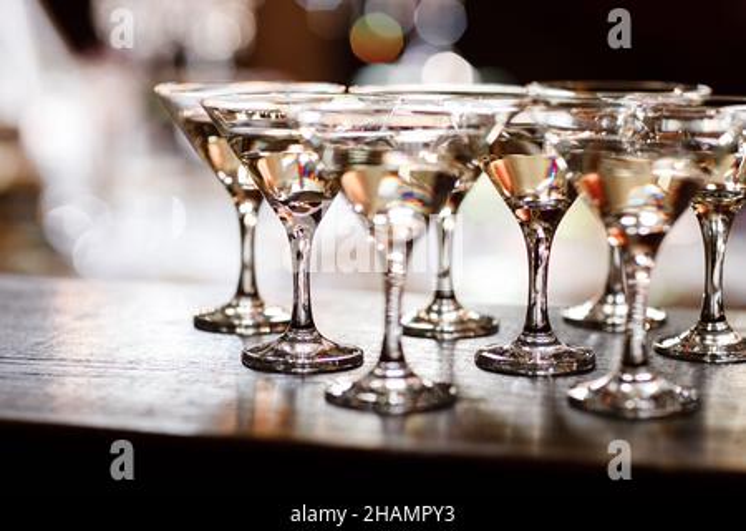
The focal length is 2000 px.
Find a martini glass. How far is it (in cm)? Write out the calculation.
Position in the image: (393, 213)
Endpoints: (393, 412), (397, 103)
Apparent size = sqrt((397 - 393)**2 + (412 - 103)**2) = 309 px
True size ~ 14.1 cm
Depth = focal length * true size / apparent size = 2000 * 14.1 / 309 = 91.3 cm
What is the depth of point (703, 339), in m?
1.057
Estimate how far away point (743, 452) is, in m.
0.846
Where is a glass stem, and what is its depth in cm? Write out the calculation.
Position in the image: (395, 299)
Endpoints: (390, 362), (398, 239)
Apparent size = sqrt((398 - 390)**2 + (362 - 239)**2) = 123 px
True size ~ 5.7 cm
Depth = focal length * true size / apparent size = 2000 * 5.7 / 123 = 92.7 cm
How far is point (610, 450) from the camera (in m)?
0.847
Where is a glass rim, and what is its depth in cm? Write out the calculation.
Position in the image: (244, 87)
Endpoints: (153, 88), (345, 87)
Apparent size = sqrt((345 - 153)**2 + (88 - 87)**2) = 192 px
True size ~ 11.1 cm
Depth = focal length * true size / apparent size = 2000 * 11.1 / 192 = 115.6 cm
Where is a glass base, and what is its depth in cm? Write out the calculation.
Position in the image: (634, 395)
Endpoints: (567, 394), (698, 400)
Apparent size = sqrt((698 - 567)**2 + (400 - 394)**2) = 131 px
True size ~ 6.0 cm
Depth = focal length * true size / apparent size = 2000 * 6.0 / 131 = 91.6 cm
